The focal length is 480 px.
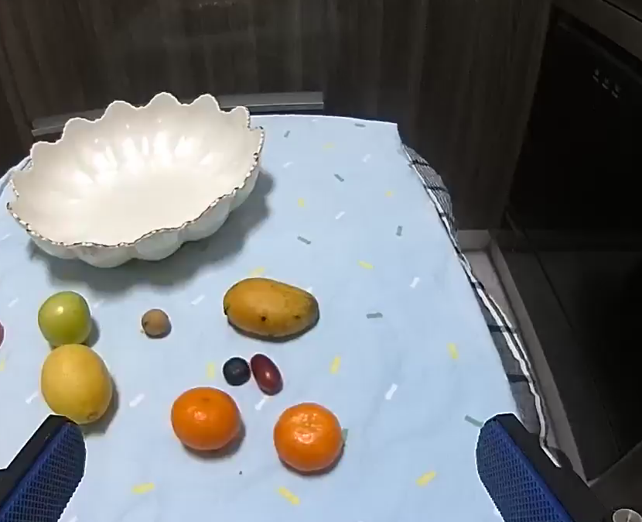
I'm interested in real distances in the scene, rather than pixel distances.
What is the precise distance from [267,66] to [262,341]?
577 mm

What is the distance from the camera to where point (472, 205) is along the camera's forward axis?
1039mm

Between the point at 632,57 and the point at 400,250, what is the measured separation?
0.449 metres

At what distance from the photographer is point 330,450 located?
28.7cm

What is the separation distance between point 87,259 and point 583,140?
0.718 metres

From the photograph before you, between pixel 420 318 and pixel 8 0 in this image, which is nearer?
pixel 420 318

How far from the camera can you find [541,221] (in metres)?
0.848

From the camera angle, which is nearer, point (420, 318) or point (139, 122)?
point (420, 318)

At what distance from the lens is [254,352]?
14.65 inches

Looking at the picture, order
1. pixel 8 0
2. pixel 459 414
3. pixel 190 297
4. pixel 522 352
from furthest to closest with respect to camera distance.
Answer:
pixel 8 0, pixel 190 297, pixel 522 352, pixel 459 414

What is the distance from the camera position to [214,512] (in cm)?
27.4

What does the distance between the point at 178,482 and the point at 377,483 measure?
13.4 cm

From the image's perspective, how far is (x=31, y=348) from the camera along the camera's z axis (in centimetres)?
36.1

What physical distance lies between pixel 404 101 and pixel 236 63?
315mm

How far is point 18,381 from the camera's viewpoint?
1.100 ft

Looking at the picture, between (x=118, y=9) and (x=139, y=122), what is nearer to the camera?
(x=139, y=122)

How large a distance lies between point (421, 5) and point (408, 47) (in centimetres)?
8.3

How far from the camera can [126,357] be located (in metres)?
0.363

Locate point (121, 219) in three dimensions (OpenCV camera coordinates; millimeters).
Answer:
(-217, -47, 489)

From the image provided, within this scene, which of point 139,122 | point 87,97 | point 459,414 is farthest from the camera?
point 87,97

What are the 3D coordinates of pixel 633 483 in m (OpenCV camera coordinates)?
(0.465, 0.314, 0.532)

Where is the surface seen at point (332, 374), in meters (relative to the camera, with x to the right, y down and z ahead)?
(0.009, 0.086, 0.357)

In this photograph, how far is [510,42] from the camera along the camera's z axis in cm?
77.0
